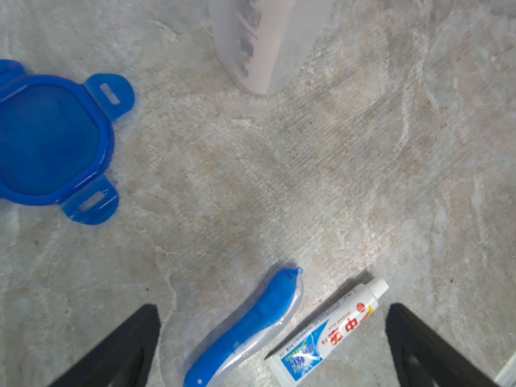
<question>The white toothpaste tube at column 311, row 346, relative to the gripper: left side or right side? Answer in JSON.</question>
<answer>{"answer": "right"}</answer>
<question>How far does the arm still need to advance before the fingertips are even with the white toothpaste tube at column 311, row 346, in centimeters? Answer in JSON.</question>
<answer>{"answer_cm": 4.0}</answer>
